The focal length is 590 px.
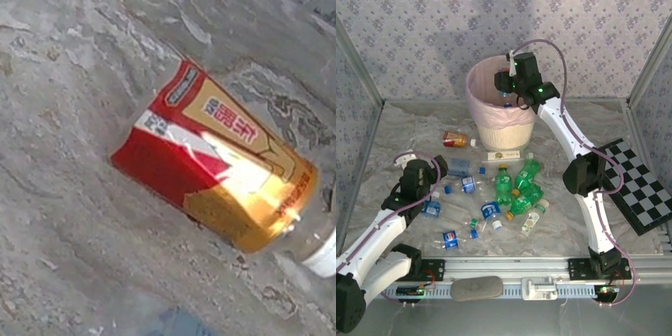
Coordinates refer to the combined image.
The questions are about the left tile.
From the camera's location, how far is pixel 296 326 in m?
0.324

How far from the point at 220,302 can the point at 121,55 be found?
0.165 metres

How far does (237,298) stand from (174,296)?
1.50 inches

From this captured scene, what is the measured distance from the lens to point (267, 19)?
47.6 cm

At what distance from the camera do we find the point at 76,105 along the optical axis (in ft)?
1.089

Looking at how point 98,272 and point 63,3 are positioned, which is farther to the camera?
point 63,3

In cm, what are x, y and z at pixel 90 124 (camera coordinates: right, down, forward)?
(-4.4, -2.5, 32.9)

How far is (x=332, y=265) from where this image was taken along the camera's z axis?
1.028 feet

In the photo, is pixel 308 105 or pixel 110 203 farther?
pixel 308 105

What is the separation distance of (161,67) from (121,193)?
0.354ft

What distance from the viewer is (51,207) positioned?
28.7 centimetres

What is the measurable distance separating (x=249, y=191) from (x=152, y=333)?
4.04 inches

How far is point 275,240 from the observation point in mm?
301

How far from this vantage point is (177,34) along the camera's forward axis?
41.2cm

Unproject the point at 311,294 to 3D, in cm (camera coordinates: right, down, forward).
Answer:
(7.9, 7.2, 34.2)

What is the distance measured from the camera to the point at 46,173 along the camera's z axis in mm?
296

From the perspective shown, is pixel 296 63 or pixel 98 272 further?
pixel 296 63
